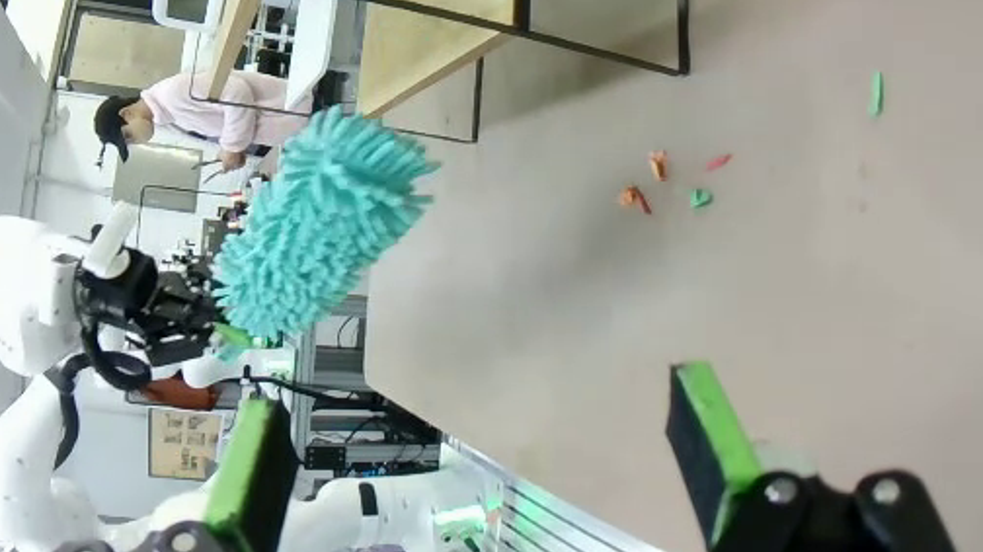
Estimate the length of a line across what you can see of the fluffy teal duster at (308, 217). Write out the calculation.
Actual size ≈ 9.5 cm
Endpoints: (271, 182), (363, 270)
Apparent size = √((363 − 271)² + (270 − 182)²) = 127 px
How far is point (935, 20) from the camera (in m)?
0.333
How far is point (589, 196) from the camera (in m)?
0.651
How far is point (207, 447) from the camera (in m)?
3.394
